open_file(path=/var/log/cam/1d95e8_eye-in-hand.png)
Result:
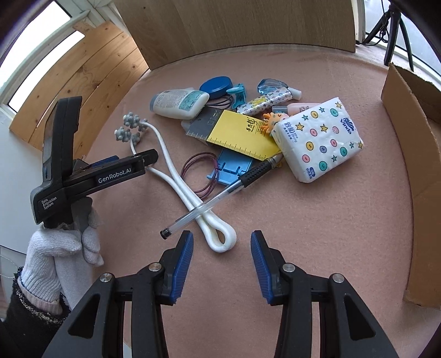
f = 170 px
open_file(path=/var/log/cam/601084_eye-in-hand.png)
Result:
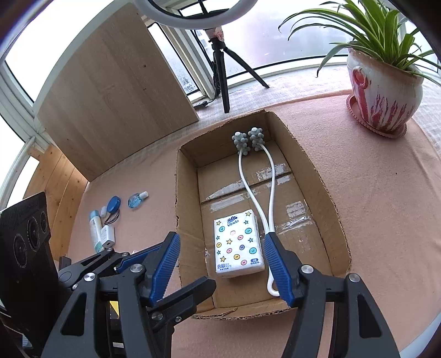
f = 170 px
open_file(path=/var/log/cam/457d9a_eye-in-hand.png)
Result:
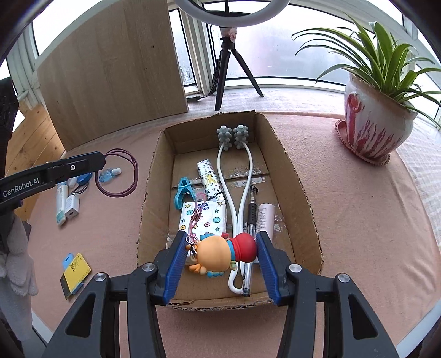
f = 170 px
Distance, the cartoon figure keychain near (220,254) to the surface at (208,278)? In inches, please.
3.8 inches
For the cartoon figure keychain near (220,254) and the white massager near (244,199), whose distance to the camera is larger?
the white massager
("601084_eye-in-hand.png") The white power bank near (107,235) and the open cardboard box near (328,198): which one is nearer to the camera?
the open cardboard box
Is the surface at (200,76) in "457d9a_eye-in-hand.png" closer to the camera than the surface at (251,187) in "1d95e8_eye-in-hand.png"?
no
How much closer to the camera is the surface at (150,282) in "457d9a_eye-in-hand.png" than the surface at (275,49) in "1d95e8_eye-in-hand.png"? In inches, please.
6.4 inches
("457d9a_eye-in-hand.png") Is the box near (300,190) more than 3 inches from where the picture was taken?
yes
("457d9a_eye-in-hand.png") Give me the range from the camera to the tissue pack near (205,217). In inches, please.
7.4 inches
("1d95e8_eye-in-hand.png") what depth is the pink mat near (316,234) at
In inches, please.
4.7 inches
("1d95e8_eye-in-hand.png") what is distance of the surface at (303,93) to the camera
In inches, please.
6.8 inches
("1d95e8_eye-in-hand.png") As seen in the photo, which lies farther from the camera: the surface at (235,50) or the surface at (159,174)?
the surface at (235,50)
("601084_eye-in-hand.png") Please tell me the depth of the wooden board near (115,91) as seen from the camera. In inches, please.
13.0 inches
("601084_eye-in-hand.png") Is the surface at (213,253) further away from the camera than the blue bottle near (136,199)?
no
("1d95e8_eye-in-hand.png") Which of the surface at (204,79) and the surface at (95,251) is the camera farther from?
the surface at (204,79)
